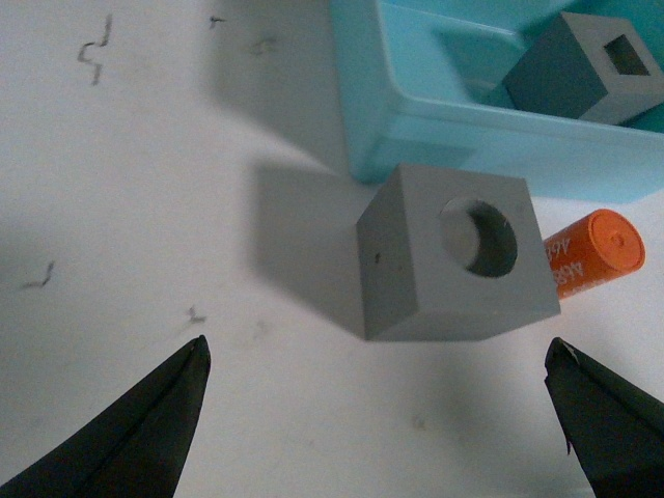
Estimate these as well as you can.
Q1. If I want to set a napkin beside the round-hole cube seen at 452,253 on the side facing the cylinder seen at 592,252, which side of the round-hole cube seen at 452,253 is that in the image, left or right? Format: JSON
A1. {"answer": "right"}

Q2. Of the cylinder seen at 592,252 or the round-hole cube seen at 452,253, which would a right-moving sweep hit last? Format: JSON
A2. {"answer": "the cylinder"}

